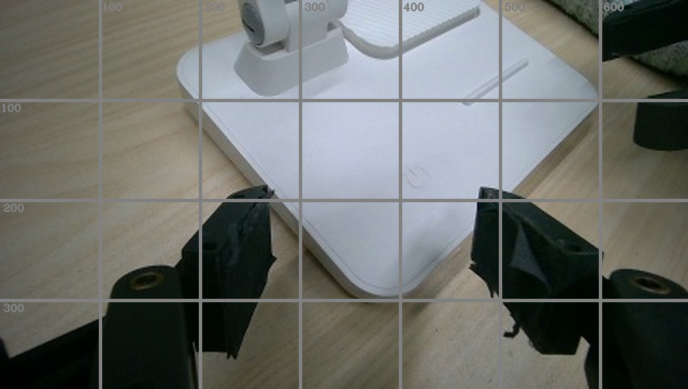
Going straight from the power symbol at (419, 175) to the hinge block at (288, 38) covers 0.07 meters.
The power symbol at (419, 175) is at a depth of 0.12 meters.
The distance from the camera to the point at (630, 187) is 0.16 meters.
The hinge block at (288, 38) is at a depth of 0.13 meters.
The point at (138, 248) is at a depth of 0.11 meters.
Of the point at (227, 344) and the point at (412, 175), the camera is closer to the point at (227, 344).
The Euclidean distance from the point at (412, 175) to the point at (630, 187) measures 0.11 meters.
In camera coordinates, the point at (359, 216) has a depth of 0.11 meters.
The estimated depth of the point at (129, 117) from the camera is 0.14 meters.
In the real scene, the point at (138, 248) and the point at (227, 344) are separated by 0.06 meters, point to point.
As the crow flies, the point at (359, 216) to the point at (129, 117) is 0.10 meters.
